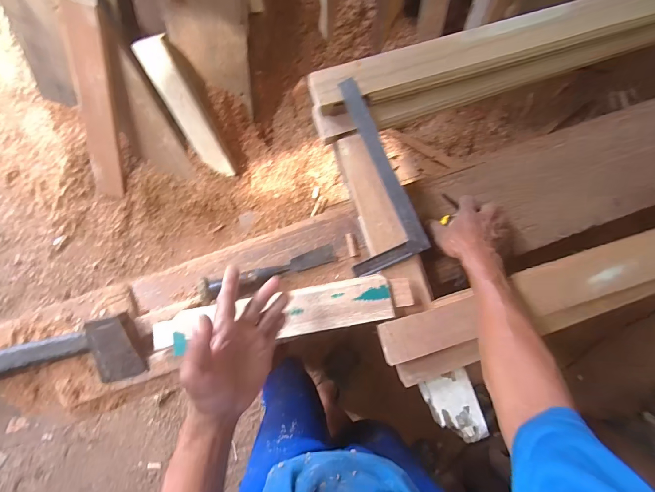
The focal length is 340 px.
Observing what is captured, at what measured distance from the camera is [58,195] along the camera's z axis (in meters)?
1.215

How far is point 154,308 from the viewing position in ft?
2.005

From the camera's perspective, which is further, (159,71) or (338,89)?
(159,71)

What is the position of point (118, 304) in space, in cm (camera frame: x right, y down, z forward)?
(-36.8, 10.4, 60.1)

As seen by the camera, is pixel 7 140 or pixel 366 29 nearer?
pixel 366 29

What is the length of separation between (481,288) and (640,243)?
287 millimetres

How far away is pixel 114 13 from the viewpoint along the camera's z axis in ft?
2.933

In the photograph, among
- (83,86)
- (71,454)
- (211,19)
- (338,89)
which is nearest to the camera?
(338,89)

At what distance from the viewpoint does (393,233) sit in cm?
56.8

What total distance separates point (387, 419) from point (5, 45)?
191.0 centimetres

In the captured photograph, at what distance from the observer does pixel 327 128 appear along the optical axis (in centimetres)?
58.7

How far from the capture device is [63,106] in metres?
1.178

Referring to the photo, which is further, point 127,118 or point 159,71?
point 127,118

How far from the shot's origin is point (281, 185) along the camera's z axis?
117.4cm

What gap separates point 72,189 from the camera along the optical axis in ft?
3.972

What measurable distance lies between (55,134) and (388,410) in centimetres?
157.9

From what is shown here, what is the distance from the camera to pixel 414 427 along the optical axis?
4.286 ft

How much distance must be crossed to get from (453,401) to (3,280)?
59.94 inches

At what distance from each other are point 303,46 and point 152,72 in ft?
1.459

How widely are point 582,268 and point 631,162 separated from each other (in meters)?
0.297

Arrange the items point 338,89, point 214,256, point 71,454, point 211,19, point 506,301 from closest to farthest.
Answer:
point 506,301
point 338,89
point 214,256
point 211,19
point 71,454

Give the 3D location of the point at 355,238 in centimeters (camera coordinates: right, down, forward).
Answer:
(5.3, -1.3, 63.9)

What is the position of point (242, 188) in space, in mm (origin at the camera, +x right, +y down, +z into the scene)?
(-298, -200, 1200)
